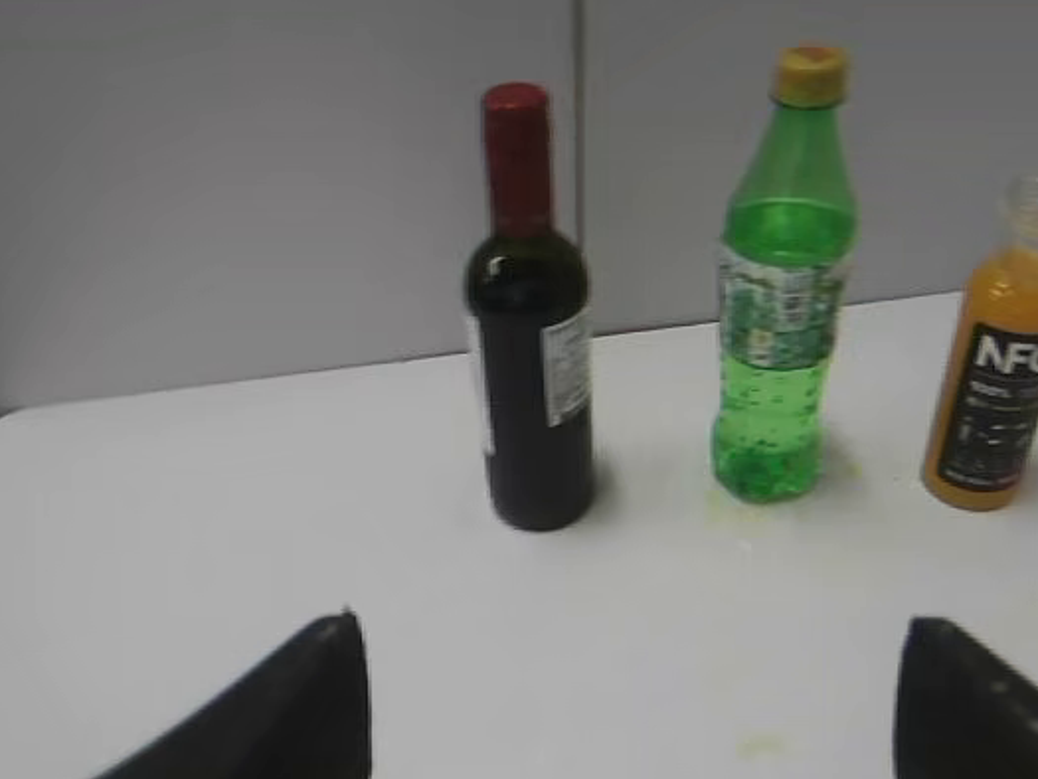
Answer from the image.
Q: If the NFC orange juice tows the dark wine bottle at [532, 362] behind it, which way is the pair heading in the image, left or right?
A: Right
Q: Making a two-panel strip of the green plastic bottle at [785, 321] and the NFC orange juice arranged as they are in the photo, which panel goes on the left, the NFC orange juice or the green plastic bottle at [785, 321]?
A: The green plastic bottle
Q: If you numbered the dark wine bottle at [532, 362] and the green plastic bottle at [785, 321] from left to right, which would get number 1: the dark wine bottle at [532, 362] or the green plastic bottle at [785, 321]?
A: The dark wine bottle
